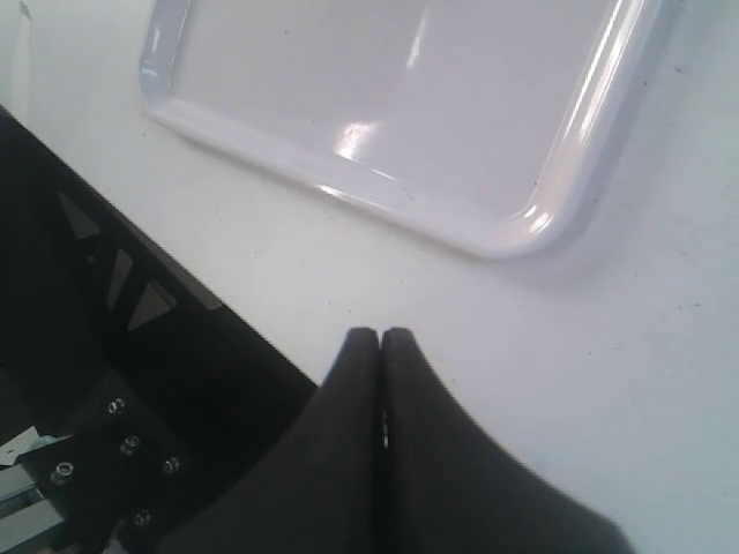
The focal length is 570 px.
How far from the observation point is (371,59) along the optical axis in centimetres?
29.6

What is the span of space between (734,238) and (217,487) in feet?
0.95

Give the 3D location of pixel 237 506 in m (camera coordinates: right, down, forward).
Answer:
(-0.014, 0.028, 0.063)

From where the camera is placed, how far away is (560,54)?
0.25m

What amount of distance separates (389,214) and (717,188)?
0.459ft

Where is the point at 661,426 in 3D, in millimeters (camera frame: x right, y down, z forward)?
(118, 71, 232)

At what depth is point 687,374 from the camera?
0.23 metres

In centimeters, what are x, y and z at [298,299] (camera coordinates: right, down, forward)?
(-3.8, 2.7, 31.1)

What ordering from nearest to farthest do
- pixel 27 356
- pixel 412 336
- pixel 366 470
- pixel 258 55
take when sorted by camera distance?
pixel 366 470 → pixel 412 336 → pixel 258 55 → pixel 27 356

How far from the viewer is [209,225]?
340 millimetres

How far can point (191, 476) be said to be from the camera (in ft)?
1.07

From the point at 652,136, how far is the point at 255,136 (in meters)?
0.20

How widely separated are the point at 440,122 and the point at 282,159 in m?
0.09

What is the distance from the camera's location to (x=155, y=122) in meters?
0.36

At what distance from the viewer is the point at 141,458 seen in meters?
0.32

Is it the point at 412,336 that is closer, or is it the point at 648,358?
the point at 648,358

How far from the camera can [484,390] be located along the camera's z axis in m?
0.26

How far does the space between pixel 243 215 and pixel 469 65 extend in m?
0.15

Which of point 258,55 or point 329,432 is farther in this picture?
point 258,55

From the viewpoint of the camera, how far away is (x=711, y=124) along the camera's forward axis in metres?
0.23

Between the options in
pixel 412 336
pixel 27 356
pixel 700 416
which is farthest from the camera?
pixel 27 356

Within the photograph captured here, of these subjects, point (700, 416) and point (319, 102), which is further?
point (319, 102)

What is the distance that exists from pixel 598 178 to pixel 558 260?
0.127ft
